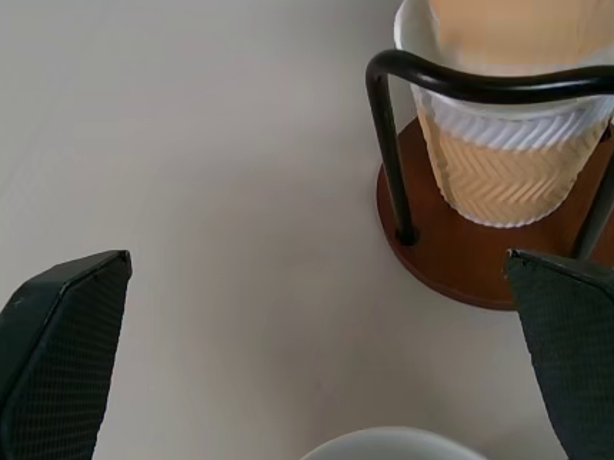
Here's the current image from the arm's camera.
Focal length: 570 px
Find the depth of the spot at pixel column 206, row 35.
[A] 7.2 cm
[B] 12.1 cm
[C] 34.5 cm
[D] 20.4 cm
[C]

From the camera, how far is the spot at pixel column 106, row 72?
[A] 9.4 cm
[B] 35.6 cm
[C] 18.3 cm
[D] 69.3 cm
[B]

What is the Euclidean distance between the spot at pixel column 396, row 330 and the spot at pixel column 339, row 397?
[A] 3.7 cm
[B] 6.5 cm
[A]

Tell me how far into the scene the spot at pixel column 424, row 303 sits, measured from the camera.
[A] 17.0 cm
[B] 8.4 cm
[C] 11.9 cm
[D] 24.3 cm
[D]

